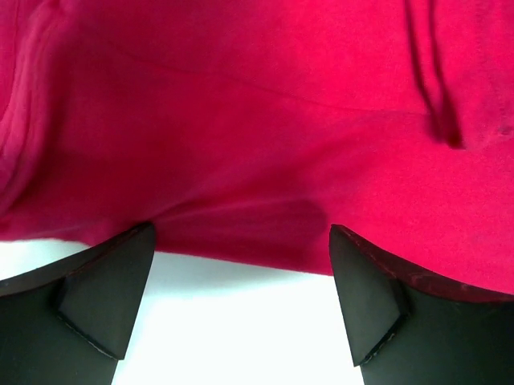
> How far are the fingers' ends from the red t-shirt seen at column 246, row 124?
I'd put it at 5.0 cm.
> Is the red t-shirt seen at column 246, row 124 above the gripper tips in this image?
Yes.
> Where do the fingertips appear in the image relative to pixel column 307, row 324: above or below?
In the image, the fingertips are above pixel column 307, row 324.
